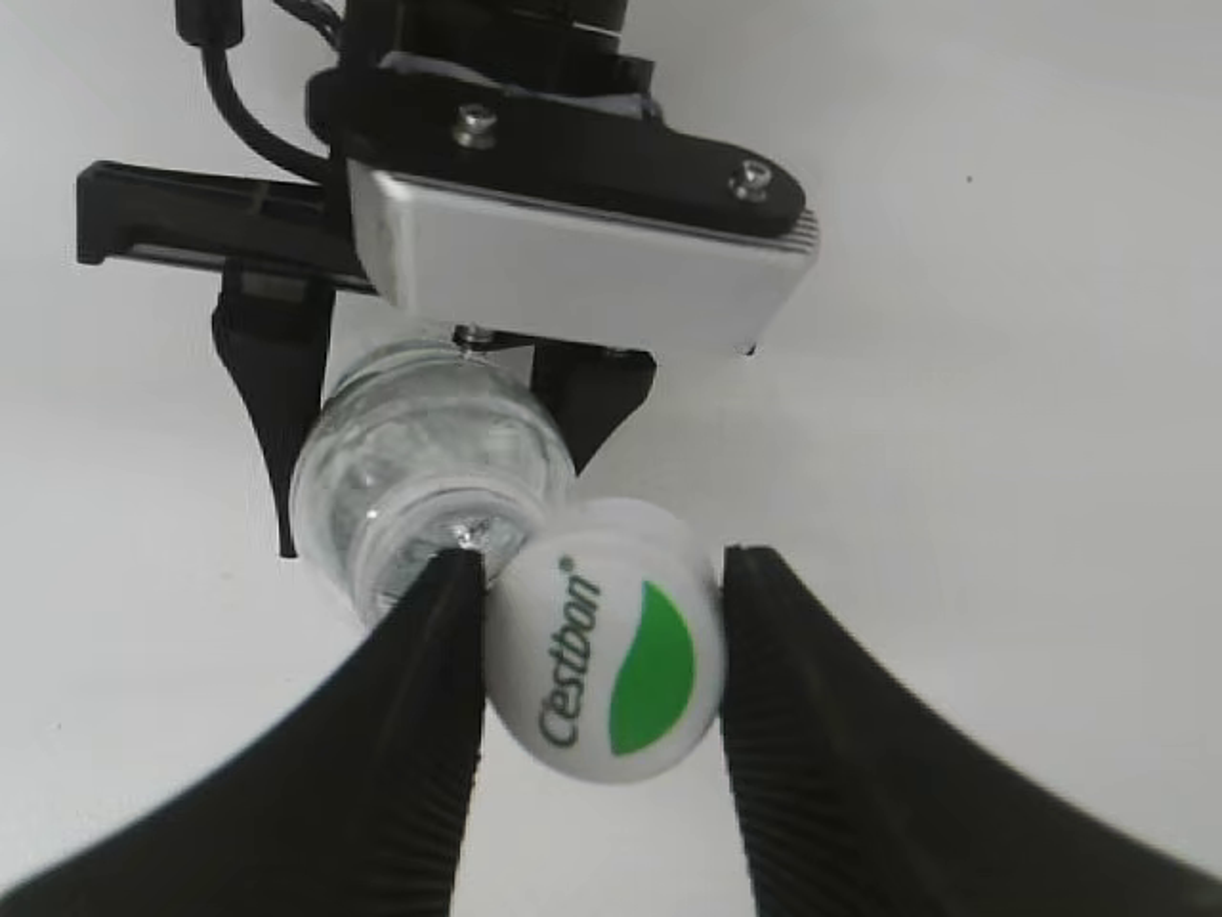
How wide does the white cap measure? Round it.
Around 3 centimetres.

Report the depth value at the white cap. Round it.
Around 11 centimetres.

